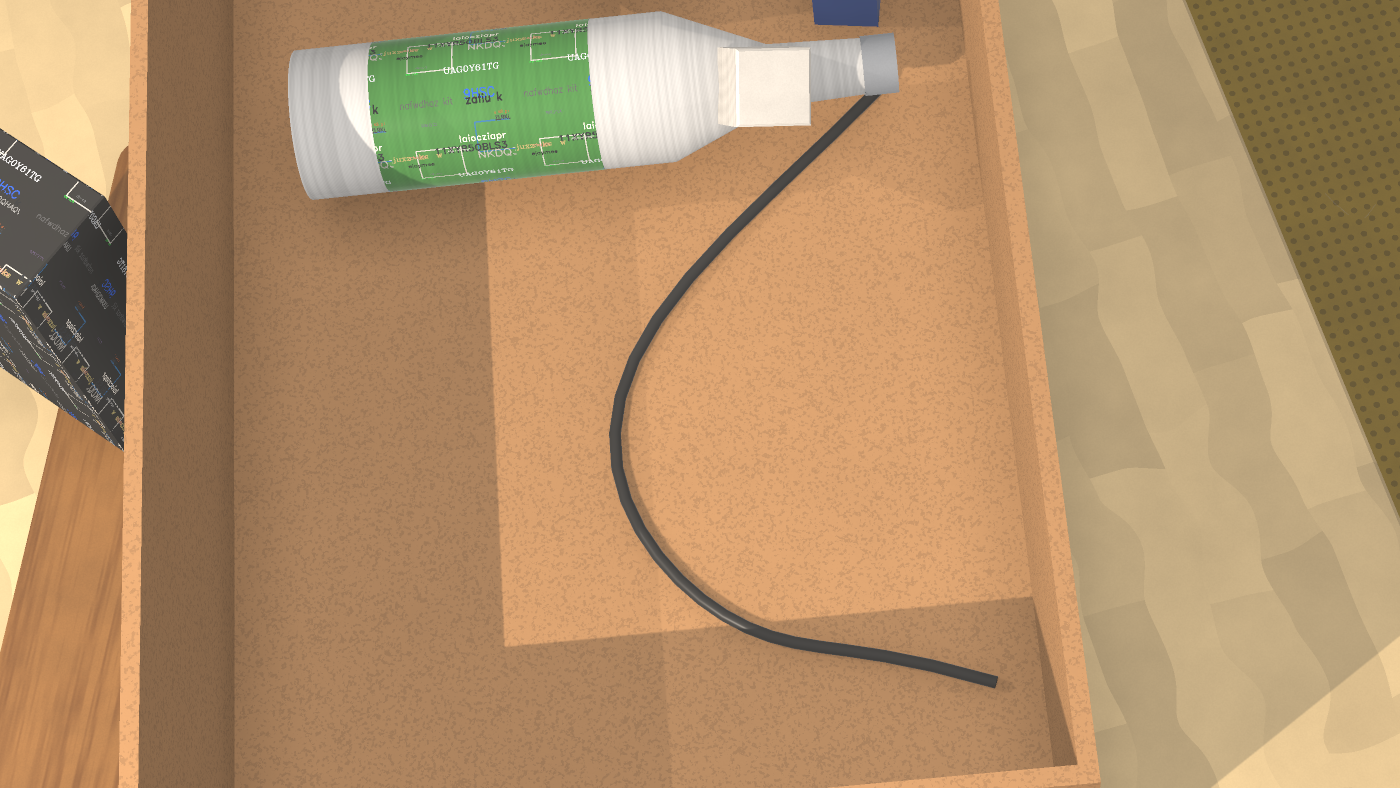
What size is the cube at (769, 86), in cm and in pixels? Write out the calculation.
Actual span: about 4.5 cm
Endpoints: (719, 86), (810, 86)
Span in the image = 810 - 719 = 91 px
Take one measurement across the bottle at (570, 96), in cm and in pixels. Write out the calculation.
Actual span: about 30.1 cm
Endpoints: (291, 126), (896, 62)
Span in the image = sqrt((896 - 291)^2 + (126 - 62)^2) = 608 px
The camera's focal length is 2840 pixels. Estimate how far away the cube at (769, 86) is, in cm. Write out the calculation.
Depth = focal length * actual span / span in the image = 2840 * 4.5 / 91 = 140.4 cm
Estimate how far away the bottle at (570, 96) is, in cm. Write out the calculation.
Depth = focal length * actual span / span in the image = 2840 * 30.1 / 608 = 140.6 cm
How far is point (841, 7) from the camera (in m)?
1.47
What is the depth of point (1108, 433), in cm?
138.2
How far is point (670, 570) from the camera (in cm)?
136.2
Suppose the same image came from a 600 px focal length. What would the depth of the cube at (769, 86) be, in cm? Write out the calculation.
Depth = focal length * actual span / span in the image = 600 * 4.5 / 91 = 29.7 cm
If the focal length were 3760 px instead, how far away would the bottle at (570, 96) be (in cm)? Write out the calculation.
Depth = focal length * actual span / span in the image = 3760 * 30.1 / 608 = 186.1 cm
